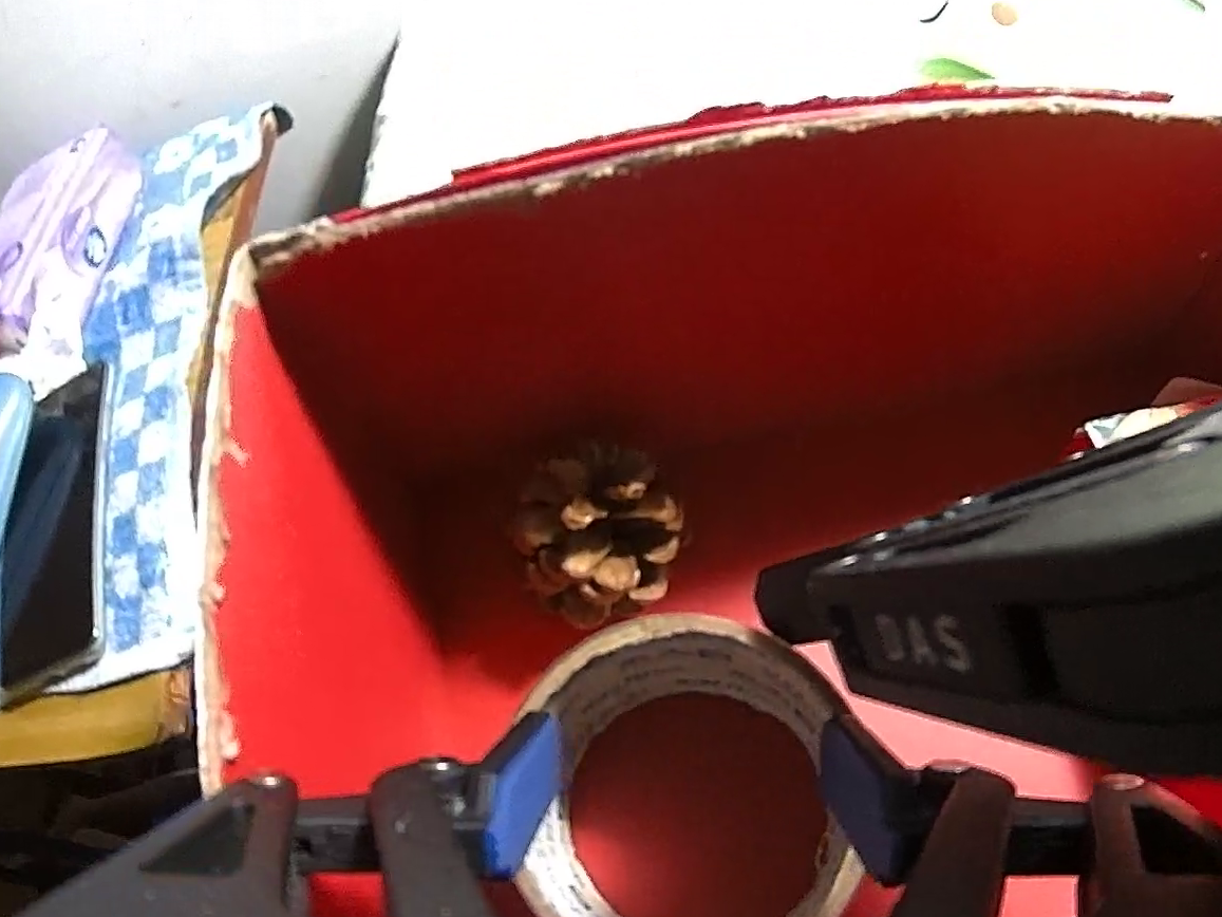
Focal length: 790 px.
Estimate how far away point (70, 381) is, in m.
0.32
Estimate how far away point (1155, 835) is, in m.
0.08
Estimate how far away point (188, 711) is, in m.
0.27
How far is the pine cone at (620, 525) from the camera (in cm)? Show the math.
Physical span: about 4.7 cm
Edges: (525, 558), (679, 505)
Apparent span = sqrt((679 - 525)^2 + (558 - 505)^2) = 163 px
Distance = focal length * physical span / apparent span = 790 * 4.7 / 163 = 22.8 cm
